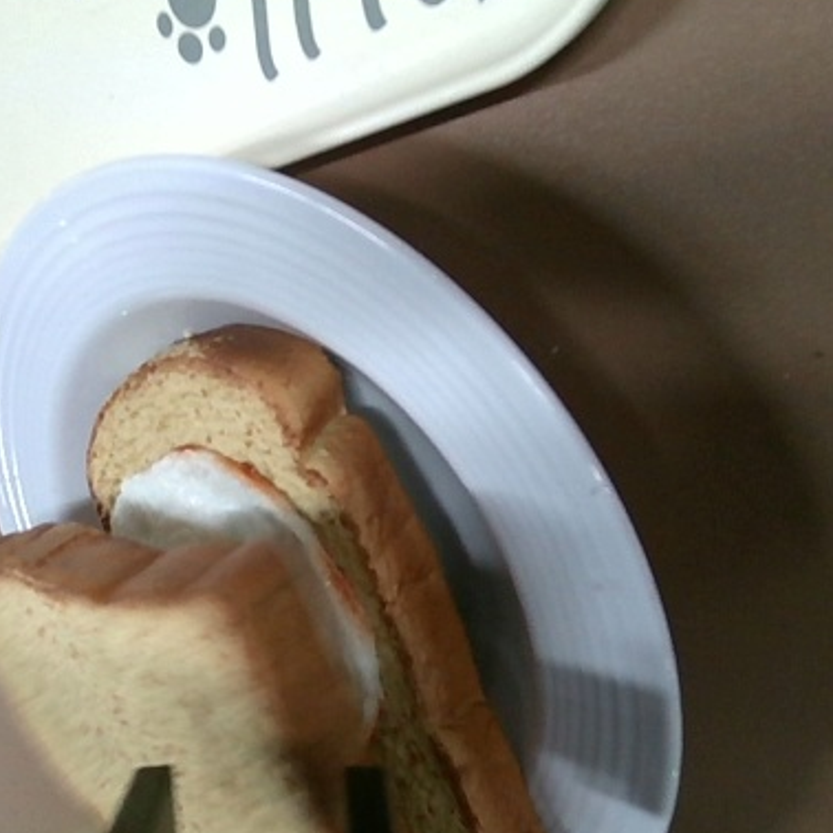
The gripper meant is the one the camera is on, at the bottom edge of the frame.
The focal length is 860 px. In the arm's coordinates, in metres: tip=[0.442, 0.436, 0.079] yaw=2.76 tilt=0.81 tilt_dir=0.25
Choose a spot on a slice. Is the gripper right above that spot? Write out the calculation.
Slice: pixel (135, 655)
Going straight down, the gripper lands at: (281, 786)
Gap right in the image ≈ -0.035 m
Gap up in the image ≈ 0.019 m
Image right, in the arm's axes = (cos(yaw), sin(yaw)) = (cos(2.76), sin(2.76)) = (-0.928, 0.372)
Image up, in the arm's axes = (-sin(yaw), cos(yaw)) = (-0.372, -0.928)
Move = gap right × image right + gap up × image up = -0.035 × (-0.928, 0.372) + 0.019 × (-0.372, -0.928) = (0.025, -0.031) m
New position = tip + move = (0.442, 0.436) + (0.025, -0.031) = (0.467, 0.405) m
Distance to move = √(0.025² + (-0.031)²) = 0.040 m
Lined up (within 0.02 m)? 0.040 ≥ 0.02, so no
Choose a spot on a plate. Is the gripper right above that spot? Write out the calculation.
Plate: pixel (148, 252)
Going straight down, the gripper lands at: (281, 786)
Gap right in the image ≈ -0.072 m
Gap up in the image ≈ 0.084 m
Image right, in the arm's axes = (cos(yaw), sin(yaw)) = (cos(2.76), sin(2.76)) = (-0.928, 0.372)
Image up, in the arm's axes = (-sin(yaw), cos(yaw)) = (-0.372, -0.928)
Move = gap right × image right + gap up × image up = -0.072 × (-0.928, 0.372) + 0.084 × (-0.372, -0.928) = (0.036, -0.105) m
New position = tip + move = (0.442, 0.436) + (0.036, -0.105) = (0.478, 0.331) m
Distance to move = √(0.036² + (-0.105)²) = 0.111 m
Lined up (within 0.02 m)? 0.111 ≥ 0.02, so no
